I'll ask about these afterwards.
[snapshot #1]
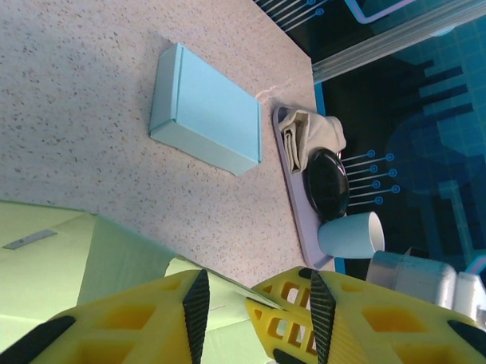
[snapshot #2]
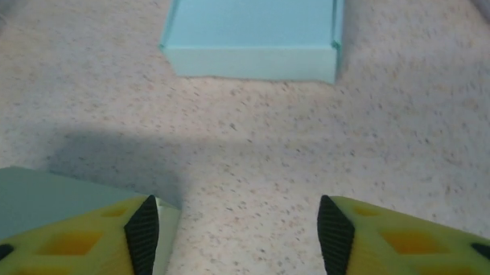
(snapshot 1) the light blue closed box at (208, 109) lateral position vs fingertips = Left 6.2 cm.
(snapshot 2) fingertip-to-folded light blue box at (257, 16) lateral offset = Right 1.7 cm.
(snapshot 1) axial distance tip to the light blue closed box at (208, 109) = 29.2 cm.
